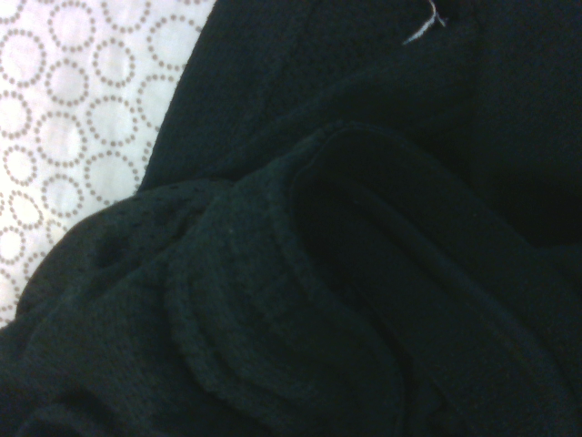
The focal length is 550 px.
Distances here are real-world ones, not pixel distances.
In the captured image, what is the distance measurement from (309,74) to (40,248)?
10.9 centimetres

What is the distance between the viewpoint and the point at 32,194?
0.187 m

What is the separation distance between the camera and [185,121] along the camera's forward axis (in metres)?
0.169

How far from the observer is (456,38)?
148 mm

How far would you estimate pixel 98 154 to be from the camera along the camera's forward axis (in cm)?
18.0

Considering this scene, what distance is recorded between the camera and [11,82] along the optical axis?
0.595ft

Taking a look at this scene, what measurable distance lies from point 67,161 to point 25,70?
3.2 centimetres

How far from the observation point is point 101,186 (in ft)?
0.595

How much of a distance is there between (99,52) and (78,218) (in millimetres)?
54

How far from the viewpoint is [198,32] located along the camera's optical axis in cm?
16.5

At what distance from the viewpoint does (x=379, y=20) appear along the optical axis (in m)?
0.153

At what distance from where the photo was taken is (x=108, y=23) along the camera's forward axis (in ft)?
0.558

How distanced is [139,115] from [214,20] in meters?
0.038

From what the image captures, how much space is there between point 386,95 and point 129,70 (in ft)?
0.261

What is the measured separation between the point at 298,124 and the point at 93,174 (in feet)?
0.233

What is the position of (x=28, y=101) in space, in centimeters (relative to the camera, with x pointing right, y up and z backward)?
(-8.5, 3.9, -18.1)

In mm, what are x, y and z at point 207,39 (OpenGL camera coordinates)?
(-24, 53, -162)

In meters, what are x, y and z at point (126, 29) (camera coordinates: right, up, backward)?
(-0.050, 0.058, -0.169)
